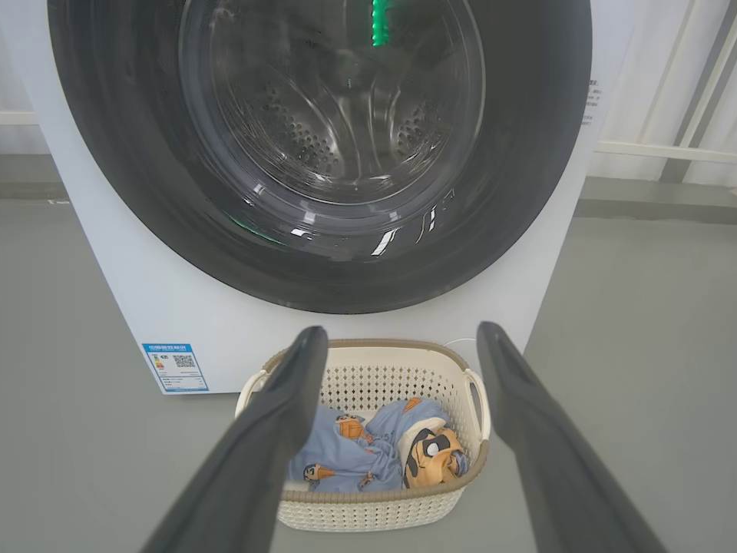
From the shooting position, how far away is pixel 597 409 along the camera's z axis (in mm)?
599

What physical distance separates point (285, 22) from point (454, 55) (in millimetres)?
169

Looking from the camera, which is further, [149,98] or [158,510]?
[158,510]

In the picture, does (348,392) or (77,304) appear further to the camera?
(77,304)

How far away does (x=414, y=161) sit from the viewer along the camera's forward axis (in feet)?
1.473

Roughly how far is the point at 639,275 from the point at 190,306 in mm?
1037

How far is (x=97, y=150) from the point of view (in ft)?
1.194

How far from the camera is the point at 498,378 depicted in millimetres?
87

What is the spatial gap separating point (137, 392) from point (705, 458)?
887mm

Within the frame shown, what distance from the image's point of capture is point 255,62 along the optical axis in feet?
1.299

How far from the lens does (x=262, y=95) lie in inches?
16.48

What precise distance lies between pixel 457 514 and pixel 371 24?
0.575 meters

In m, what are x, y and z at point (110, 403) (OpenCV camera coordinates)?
(-0.388, 0.192, 0.613)

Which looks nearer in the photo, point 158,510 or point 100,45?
point 100,45

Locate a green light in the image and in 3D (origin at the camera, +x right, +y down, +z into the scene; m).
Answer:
(380,21), at (0.012, -0.252, 0.368)

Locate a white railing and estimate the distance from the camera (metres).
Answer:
(728,158), 1.151 metres

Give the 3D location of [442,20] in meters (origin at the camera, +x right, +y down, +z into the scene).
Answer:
(0.069, -0.242, 0.345)

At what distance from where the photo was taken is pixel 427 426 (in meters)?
0.474

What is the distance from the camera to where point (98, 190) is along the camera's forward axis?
413mm
